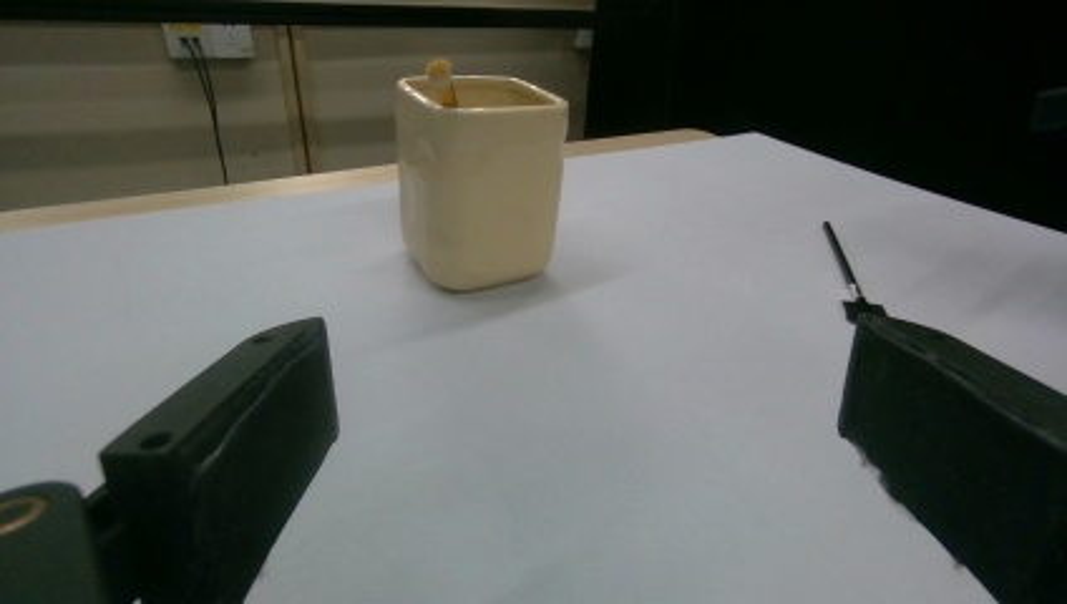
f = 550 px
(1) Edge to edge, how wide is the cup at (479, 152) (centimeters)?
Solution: 9.4 cm
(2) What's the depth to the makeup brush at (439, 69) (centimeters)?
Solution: 25.2 cm
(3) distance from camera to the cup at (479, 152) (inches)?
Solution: 11.1 in
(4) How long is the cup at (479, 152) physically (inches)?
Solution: 5.3 in
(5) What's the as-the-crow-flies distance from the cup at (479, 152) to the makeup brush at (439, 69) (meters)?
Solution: 0.045 m
